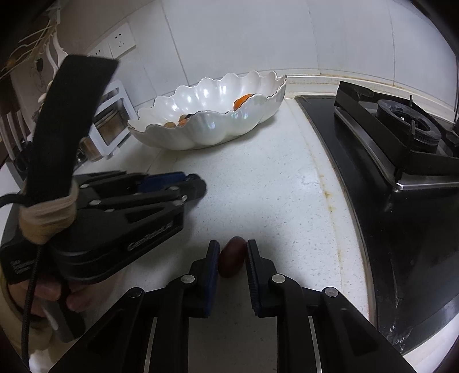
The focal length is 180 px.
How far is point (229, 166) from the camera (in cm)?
21.0
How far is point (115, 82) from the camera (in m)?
0.33
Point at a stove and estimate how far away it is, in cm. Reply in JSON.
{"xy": [361, 131], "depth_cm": 17.9}
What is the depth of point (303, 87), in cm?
34.8
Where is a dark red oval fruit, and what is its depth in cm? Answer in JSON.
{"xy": [231, 258], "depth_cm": 11.1}
